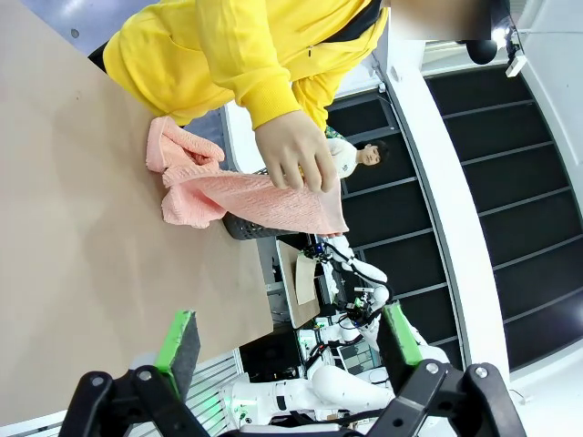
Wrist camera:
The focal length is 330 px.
Between the spot at pixel [559, 149] and the spot at pixel [171, 316], the greater distance from the camera belongs to the spot at pixel [559, 149].
In the comparison between the spot at pixel [487, 96] and the spot at pixel [333, 48], the closer to the camera is the spot at pixel [333, 48].
The spot at pixel [254, 41] lies at roughly 0.5 meters from the camera.
The estimated depth of the spot at pixel [437, 83] from the camera is 4.3 meters.
From the viewpoint of this photo, the spot at pixel [440, 186] is 4.0 meters away.
